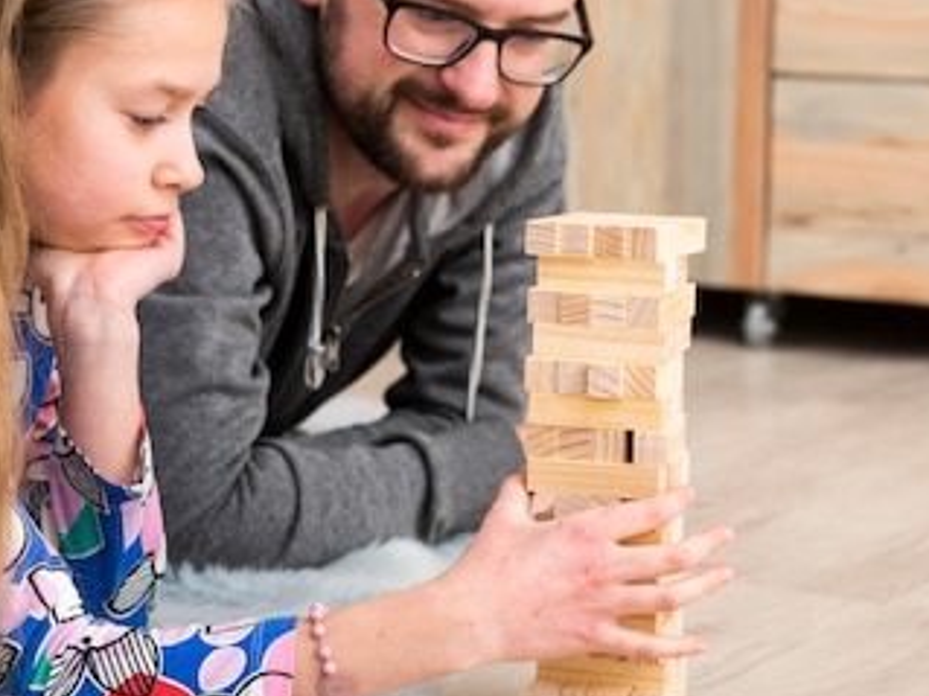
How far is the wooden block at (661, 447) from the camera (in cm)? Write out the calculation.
Opposite edges: (629, 449), (687, 449)
True size: about 3.0 cm
Size in pixels = 687 - 629 = 58 px
Focal length: about 2440 px
Depth = focal length * true size / size in pixels = 2440 * 3.0 / 58 = 126.2 cm
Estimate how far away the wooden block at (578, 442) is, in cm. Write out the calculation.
Opposite edges: (522, 440), (633, 448)
True size: about 5.7 cm
Size in pixels = sqrt((633 - 522)^2 + (448 - 440)^2) = 111 px
Depth = focal length * true size / size in pixels = 2440 * 5.7 / 111 = 125.3 cm
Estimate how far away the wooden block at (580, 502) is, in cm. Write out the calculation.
Opposite edges: (528, 502), (624, 502)
True size: about 4.9 cm
Size in pixels = 624 - 528 = 96 px
Depth = focal length * true size / size in pixels = 2440 * 4.9 / 96 = 124.5 cm
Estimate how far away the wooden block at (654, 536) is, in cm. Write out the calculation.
Opposite edges: (624, 545), (684, 520)
True size: about 3.3 cm
Size in pixels = sqrt((684 - 624)^2 + (545 - 520)^2) = 65 px
Depth = focal length * true size / size in pixels = 2440 * 3.3 / 65 = 123.9 cm
